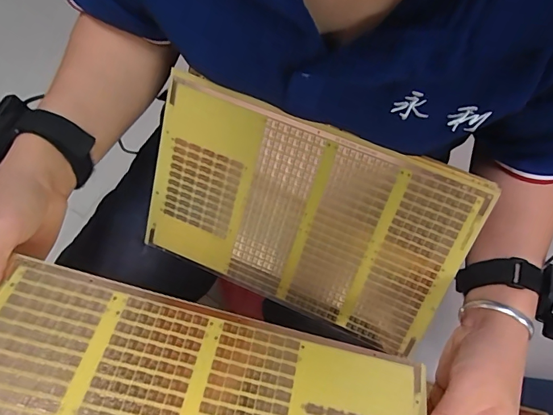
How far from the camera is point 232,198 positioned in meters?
0.40

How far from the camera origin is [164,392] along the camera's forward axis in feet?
0.86

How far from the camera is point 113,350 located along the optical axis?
0.27m

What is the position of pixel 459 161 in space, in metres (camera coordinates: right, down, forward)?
(0.210, -0.053, 0.473)

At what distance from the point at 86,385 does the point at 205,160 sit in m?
0.21

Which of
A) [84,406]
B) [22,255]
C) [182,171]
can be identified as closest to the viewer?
[84,406]

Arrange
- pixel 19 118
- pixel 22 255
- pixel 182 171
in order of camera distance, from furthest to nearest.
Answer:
pixel 182 171, pixel 19 118, pixel 22 255

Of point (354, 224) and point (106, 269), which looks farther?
point (106, 269)

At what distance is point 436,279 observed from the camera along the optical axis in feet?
1.19

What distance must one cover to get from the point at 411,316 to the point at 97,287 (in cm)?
26.2

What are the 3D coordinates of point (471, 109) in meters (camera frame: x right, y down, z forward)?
(0.129, -0.065, 0.272)

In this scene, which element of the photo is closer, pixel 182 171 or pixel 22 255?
pixel 22 255

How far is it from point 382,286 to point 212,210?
17.4cm

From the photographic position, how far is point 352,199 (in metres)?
0.36

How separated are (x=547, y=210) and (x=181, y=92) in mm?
336

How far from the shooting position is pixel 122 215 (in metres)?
0.46

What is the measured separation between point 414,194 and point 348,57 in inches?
5.38

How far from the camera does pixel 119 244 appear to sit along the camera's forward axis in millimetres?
436

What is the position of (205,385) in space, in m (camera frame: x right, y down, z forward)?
(-0.044, 0.111, 0.270)

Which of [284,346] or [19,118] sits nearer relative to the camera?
[284,346]

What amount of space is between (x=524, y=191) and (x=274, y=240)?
0.23m

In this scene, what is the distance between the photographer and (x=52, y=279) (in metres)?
0.28

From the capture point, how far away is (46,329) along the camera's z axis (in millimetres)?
267
